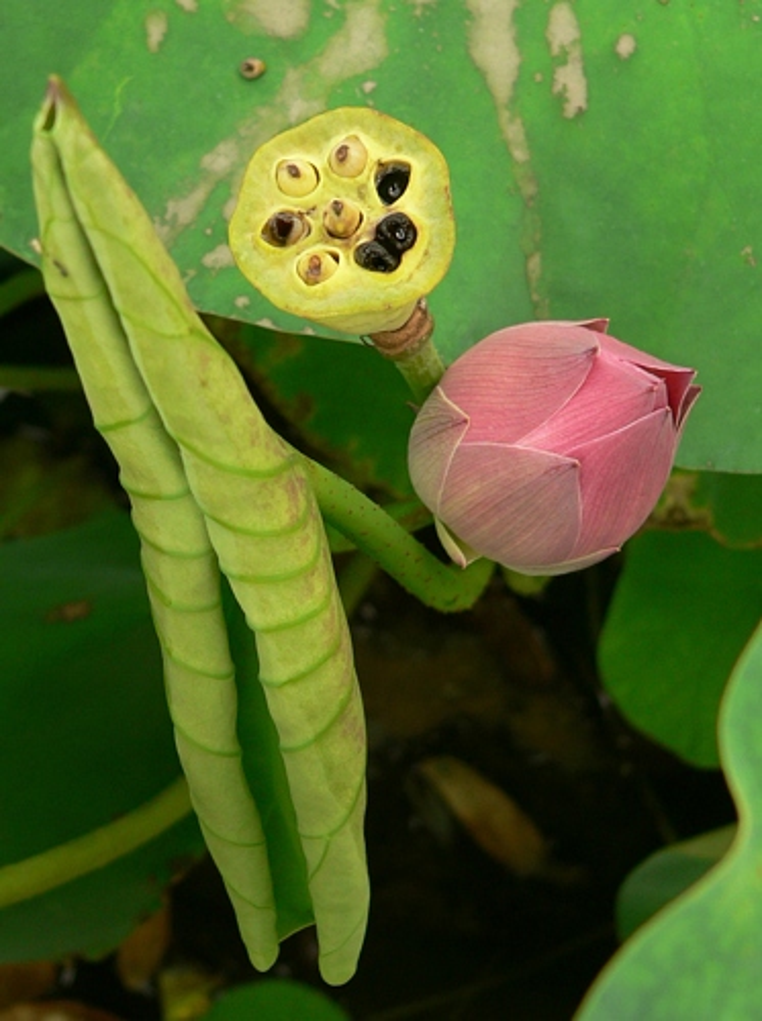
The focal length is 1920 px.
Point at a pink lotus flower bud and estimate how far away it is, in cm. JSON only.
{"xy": [548, 446], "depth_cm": 58.3}
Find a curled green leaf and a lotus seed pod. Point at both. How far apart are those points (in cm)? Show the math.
Curled green leaf: pixel (207, 533), depth ≈ 54.2 cm
Lotus seed pod: pixel (346, 221), depth ≈ 57.8 cm
Gap across the image ≈ 10.1 cm
Depth gap = 57.8 − 54.2 = 3.6 cm
Distance = √(gap across the image² + depth gap²) = √(10.1² + 3.6²) = 10.7 cm
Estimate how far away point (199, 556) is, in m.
0.54
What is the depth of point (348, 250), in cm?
57.8
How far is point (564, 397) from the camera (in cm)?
58.7
